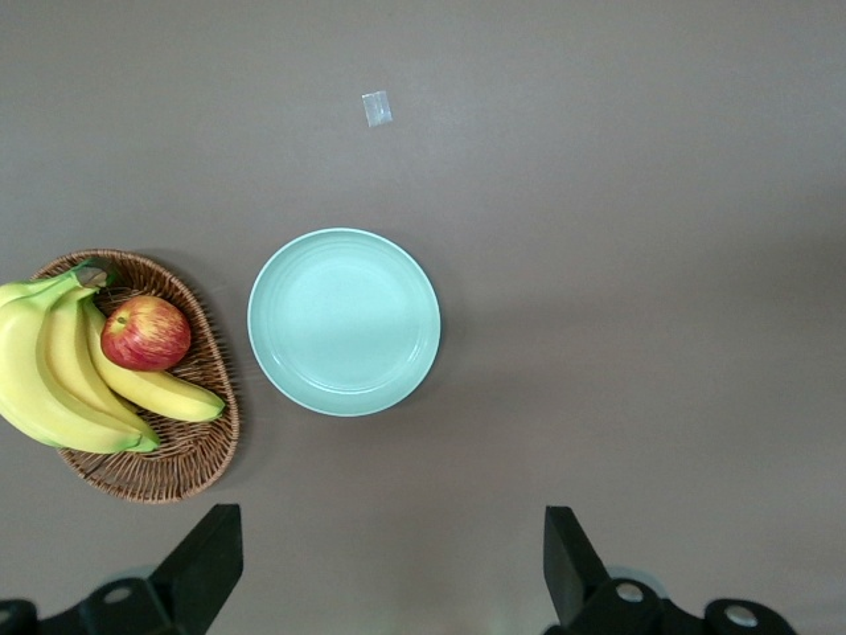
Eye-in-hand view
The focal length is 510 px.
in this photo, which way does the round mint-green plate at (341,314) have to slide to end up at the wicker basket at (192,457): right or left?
Left.
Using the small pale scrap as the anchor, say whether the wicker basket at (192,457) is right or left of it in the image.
Left.
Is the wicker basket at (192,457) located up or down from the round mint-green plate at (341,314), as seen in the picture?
Down.
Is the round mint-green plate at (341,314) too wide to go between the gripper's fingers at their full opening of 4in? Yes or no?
Yes.
